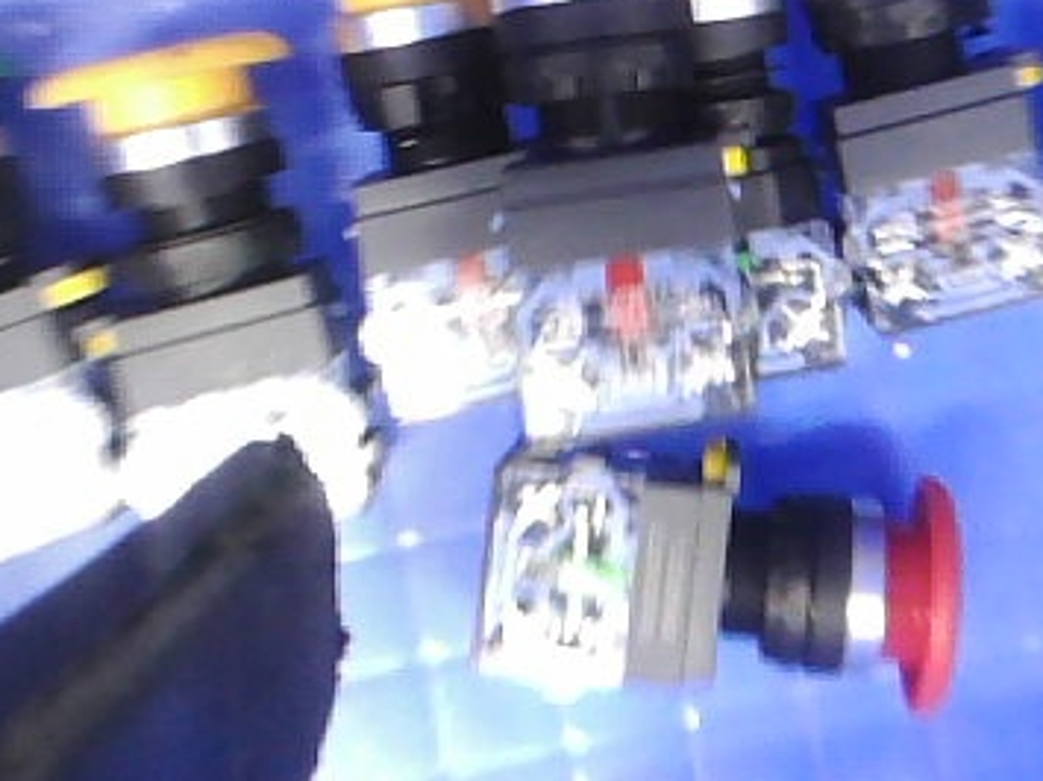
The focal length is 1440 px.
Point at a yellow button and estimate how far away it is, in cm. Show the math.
Location: (195, 80)
Opposite edges: (154, 49), (170, 124)
Size in the image = √((170 − 154)² + (124 − 49)²) = 77 px
Actual size ≈ 1.2 cm
Distance from the camera = focal length × actual size / size in the image = 1440 × 1.2 / 77 = 22.4 cm
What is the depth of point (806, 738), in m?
0.26
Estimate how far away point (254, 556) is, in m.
0.10
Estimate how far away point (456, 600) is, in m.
0.26
